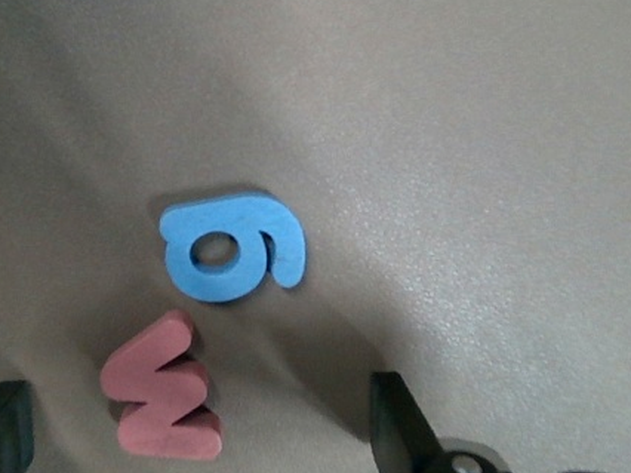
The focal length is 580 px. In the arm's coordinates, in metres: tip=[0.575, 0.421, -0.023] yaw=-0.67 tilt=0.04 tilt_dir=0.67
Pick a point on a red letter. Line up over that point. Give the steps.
Red letter: at (163, 407)
Going straight down, the gripper lands at: (202, 381)
Offset right in the image ~ -0.008 m
Offset up in the image ~ 0.005 m (measured parallel to the ground, though from here the point appears below the landing spot)
Image right, in the arm's axes = (cos(yaw), sin(yaw)) = (cos(-0.67), sin(-0.67)) = (0.784, -0.621)
Image up, in the arm's axes = (-sin(yaw), cos(yaw)) = (0.621, 0.784)
Move = offset right * image right + offset up * image up = -0.008 * (0.784, -0.621) + 0.005 * (0.621, 0.784) = (-0.003, 0.009) m
Target = tip + move = (0.575, 0.421) + (-0.003, 0.009) = (0.572, 0.430) m
Distance to move = sqrt((-0.003)**2 + 0.009**2) = 0.009 m
Lined up already (within 0.02 m)? 0.009 < 0.02, so yes
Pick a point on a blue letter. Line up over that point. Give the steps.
Blue letter: at (233, 245)
Going straight down, the gripper lands at: (202, 381)
Offset right in the image ~ 0.009 m
Offset up in the image ~ 0.043 m
Image right, in the arm's axes = (cos(yaw), sin(yaw)) = (cos(-0.67), sin(-0.67)) = (0.784, -0.621)
Image up, in the arm's axes = (-sin(yaw), cos(yaw)) = (0.621, 0.784)
Move = offset right * image right + offset up * image up = 0.009 * (0.784, -0.621) + 0.043 * (0.621, 0.784) = (0.034, 0.028) m
Target = tip + move = (0.575, 0.421) + (0.034, 0.028) = (0.609, 0.449) m
Distance to move = sqrt(0.034**2 + 0.028**2) = 0.044 m
Lined up already (within 0.02 m)? 0.044 >= 0.02, so no
